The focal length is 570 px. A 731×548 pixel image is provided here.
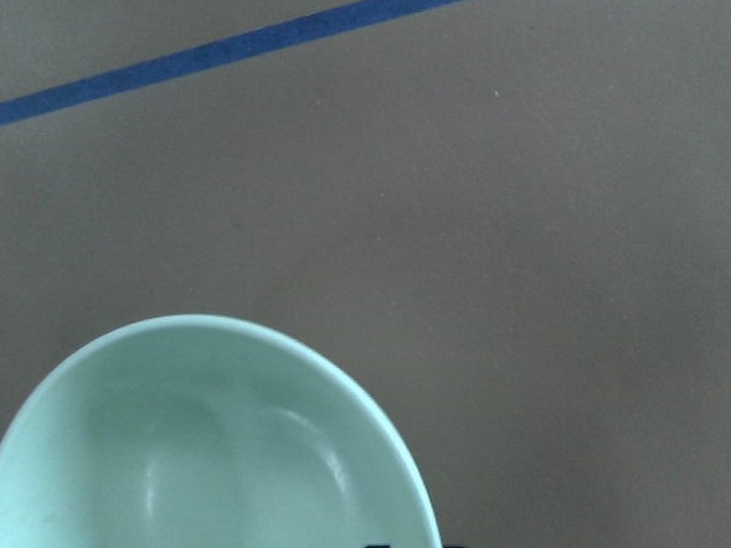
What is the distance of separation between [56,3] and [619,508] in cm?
29.2

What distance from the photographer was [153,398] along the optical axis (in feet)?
0.630

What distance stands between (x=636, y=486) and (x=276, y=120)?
17.6 centimetres

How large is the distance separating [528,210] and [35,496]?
184 mm

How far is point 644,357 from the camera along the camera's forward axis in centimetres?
18.2

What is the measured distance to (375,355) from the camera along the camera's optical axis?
0.203 metres

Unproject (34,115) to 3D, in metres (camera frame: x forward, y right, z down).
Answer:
(0.244, -0.141, -0.067)

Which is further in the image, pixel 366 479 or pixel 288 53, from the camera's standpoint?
pixel 288 53

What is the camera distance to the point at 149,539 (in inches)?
7.74

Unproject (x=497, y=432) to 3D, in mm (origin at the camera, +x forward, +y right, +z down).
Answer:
(192, 44, 53)

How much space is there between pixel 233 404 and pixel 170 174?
0.095 m

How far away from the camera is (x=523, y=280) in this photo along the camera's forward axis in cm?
19.2

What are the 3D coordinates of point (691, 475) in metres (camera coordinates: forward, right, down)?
(0.177, 0.101, 0.062)

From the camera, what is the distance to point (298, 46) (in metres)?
0.215

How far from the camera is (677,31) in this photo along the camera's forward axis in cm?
18.3

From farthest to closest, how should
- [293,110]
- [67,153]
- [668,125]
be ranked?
[67,153]
[293,110]
[668,125]

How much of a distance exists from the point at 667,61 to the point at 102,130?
0.694 feet

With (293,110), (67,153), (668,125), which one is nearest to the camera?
(668,125)

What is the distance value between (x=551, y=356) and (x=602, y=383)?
0.058 feet

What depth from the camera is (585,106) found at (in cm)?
18.9

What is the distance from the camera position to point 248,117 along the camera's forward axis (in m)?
0.219

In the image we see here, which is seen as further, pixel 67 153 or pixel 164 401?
pixel 67 153

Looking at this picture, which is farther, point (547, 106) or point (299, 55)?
point (299, 55)
